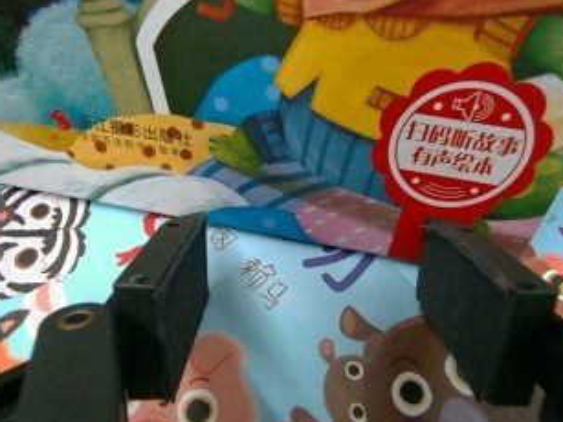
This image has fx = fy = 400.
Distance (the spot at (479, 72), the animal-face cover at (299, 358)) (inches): 3
